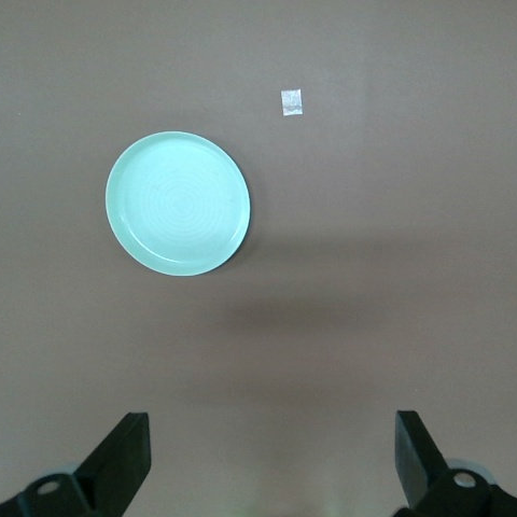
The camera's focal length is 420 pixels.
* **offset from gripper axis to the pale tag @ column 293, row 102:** right: 0.2 cm / up: 22.9 cm
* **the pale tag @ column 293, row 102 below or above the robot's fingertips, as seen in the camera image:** above
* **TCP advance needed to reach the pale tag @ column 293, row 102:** 37.2 cm
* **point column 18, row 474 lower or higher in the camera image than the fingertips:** lower
